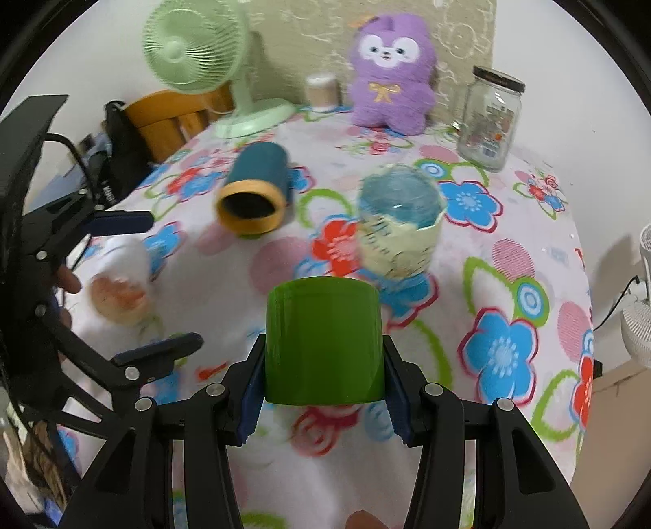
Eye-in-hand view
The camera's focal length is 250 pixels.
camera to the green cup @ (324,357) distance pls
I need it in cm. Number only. 8.5
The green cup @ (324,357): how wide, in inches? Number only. 1.8
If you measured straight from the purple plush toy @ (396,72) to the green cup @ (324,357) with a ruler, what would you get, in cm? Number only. 37.7
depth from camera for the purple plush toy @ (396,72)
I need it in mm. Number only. 255
